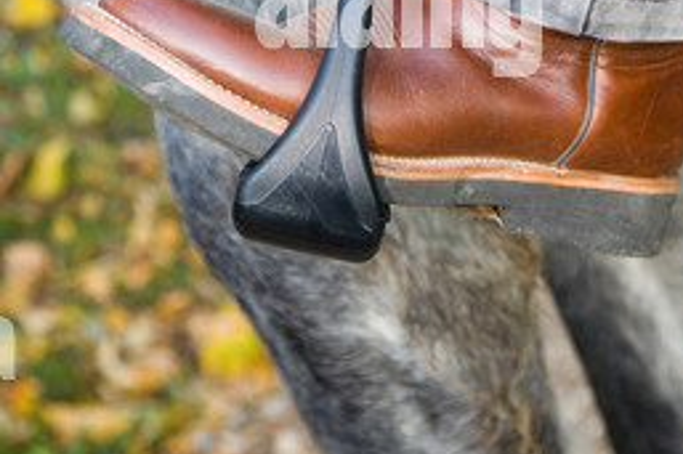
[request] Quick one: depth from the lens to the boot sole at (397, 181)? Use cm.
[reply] Around 112.9 cm.
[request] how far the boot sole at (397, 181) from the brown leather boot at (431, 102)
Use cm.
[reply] Roughly 4.2 cm in a straight line.
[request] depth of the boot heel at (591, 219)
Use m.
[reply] Its depth is about 1.141 m.
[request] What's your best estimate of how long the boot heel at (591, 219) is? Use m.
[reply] I'd guess 0.079 m.
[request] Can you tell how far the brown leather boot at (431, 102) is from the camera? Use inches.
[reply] Roughly 44.0 in.
